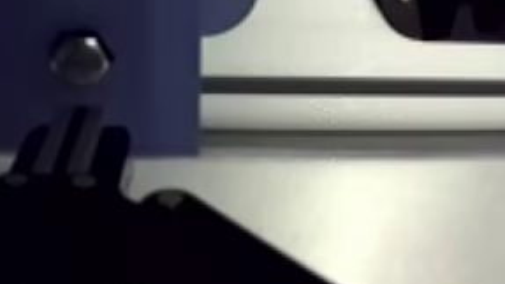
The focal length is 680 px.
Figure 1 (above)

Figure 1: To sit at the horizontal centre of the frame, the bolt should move right.
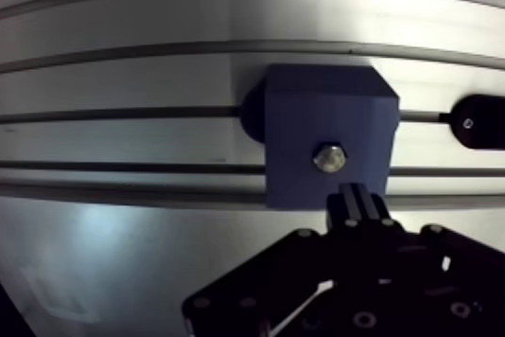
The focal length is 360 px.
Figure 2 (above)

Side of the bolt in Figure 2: right.
